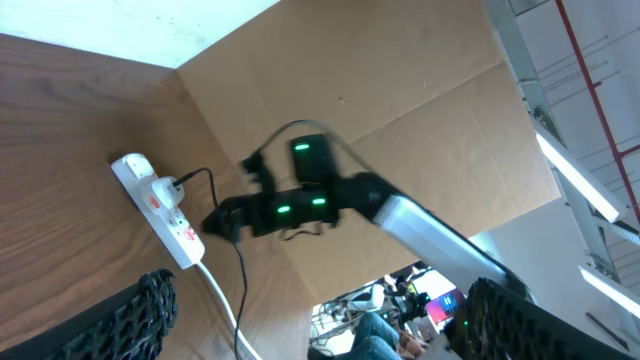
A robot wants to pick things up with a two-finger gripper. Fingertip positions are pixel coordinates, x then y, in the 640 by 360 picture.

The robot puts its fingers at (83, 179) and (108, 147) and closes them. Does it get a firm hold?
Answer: No

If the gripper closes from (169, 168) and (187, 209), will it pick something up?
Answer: Yes

